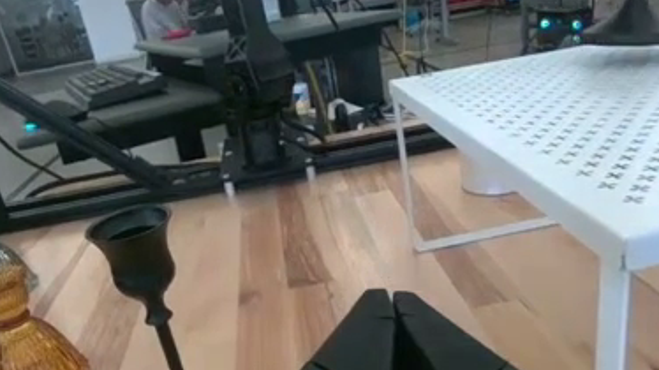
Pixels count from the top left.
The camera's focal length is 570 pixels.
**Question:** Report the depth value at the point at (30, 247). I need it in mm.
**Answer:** 668 mm

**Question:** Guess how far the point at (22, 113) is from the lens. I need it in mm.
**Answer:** 705 mm

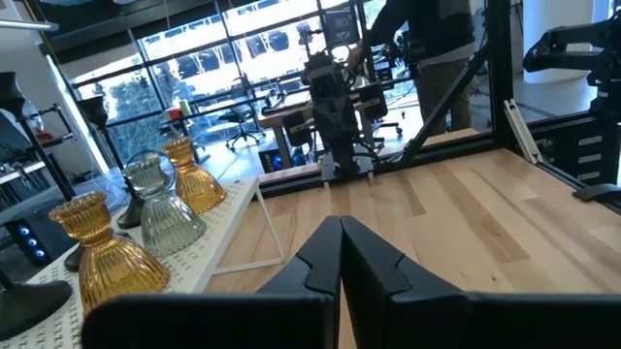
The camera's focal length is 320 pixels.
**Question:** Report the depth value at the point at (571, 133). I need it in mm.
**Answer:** 709 mm

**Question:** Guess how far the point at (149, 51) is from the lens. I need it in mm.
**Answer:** 4376 mm

